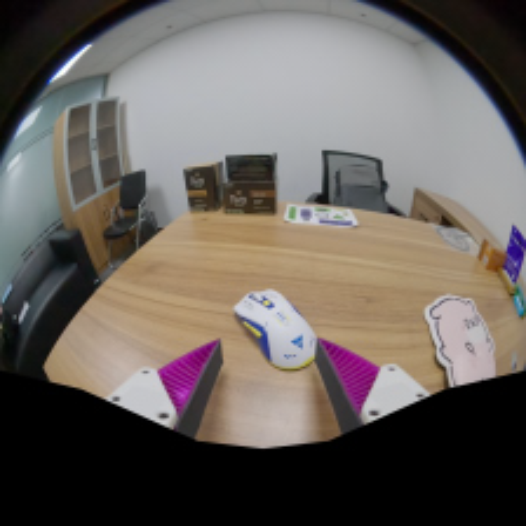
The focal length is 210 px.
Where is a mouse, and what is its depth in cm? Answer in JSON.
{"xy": [285, 339], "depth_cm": 20.8}
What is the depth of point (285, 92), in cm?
122.6
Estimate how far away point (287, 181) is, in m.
1.666
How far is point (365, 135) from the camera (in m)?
1.270
